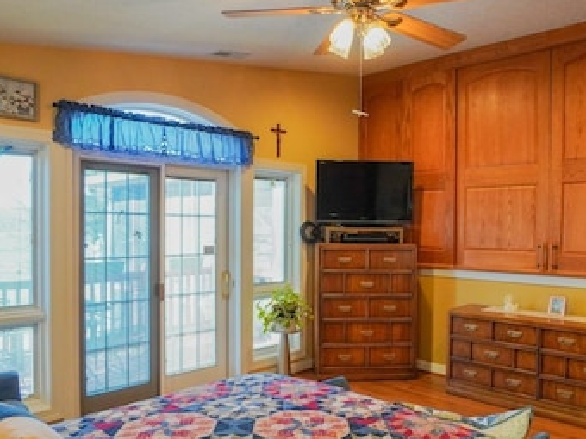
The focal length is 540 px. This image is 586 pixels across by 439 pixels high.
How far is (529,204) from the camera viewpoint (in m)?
4.45

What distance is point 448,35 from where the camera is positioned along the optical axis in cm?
284

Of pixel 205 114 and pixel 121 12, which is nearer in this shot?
pixel 121 12

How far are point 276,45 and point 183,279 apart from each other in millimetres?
2021

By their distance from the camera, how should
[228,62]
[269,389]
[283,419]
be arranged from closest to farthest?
[283,419] → [269,389] → [228,62]

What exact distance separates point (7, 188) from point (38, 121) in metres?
0.50

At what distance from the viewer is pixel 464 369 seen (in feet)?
14.3

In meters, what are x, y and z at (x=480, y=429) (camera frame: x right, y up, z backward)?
(0.74, -0.83, -2.06)

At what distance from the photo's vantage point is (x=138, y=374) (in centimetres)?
426

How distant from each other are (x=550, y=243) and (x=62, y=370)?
151 inches

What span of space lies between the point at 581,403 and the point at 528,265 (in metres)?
1.18

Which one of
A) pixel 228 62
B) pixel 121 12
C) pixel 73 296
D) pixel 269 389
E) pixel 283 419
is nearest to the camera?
pixel 283 419

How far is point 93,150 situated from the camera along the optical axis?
12.8 feet

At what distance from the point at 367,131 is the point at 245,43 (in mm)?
1885

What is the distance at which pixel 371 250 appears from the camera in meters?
4.84

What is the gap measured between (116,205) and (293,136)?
68.9 inches

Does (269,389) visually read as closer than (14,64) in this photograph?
Yes

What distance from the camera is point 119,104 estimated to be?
413 cm

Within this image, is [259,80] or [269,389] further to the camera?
[259,80]

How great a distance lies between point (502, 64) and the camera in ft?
15.1

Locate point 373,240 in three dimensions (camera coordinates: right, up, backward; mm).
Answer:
(743, -195, -4946)

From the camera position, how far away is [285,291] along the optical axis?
4647 mm

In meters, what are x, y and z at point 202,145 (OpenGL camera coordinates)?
(-0.73, 0.59, -4.44)
